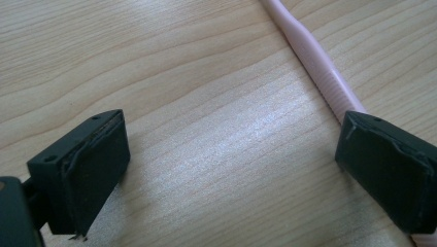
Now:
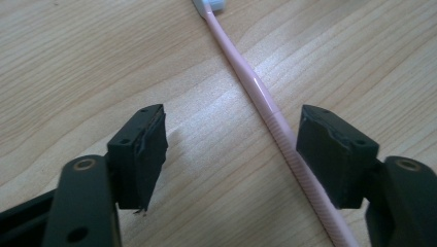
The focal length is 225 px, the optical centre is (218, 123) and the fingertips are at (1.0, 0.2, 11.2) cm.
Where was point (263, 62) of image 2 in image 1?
[326, 25]
